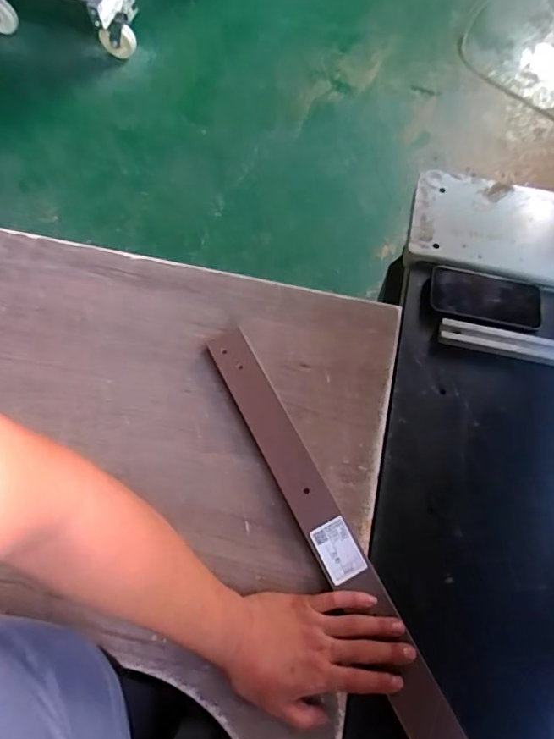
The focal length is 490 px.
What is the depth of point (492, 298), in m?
0.674
